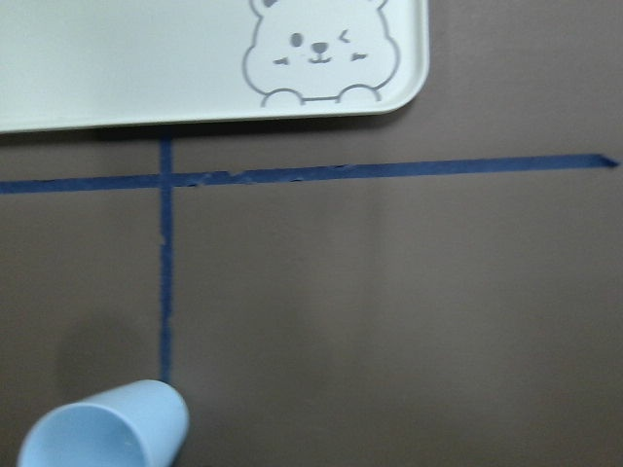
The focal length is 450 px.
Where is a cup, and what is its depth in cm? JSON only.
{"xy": [130, 425], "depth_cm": 25.0}
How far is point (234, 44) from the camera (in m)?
0.33
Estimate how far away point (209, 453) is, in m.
0.33
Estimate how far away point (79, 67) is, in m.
0.34
